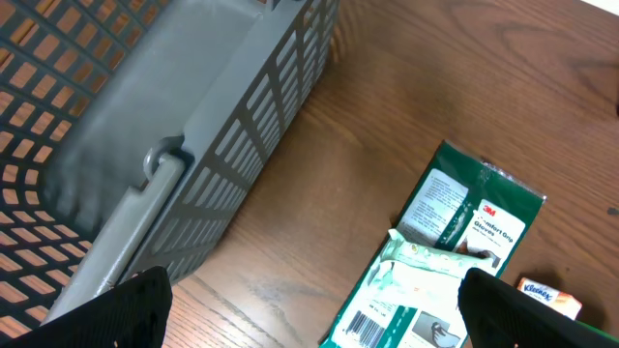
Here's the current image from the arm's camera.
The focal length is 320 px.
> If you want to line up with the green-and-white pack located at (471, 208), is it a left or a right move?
Right.
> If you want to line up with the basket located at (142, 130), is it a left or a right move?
Left.
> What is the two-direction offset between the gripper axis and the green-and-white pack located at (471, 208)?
Right by 194mm, down by 133mm.
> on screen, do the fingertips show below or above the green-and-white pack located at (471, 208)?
Below.
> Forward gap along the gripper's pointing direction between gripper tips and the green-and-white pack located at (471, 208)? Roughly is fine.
254mm.
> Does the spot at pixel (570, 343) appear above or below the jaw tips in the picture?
Below.
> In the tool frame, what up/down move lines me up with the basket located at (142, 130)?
Down by 54mm.
